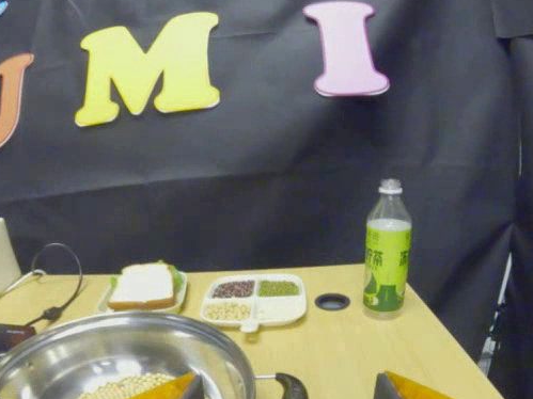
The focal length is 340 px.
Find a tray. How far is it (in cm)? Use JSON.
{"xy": [272, 310], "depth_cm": 50.9}
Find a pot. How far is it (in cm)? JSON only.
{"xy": [116, 345], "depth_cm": 34.4}
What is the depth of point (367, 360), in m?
0.39
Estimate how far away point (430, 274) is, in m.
0.84
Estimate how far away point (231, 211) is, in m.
0.79
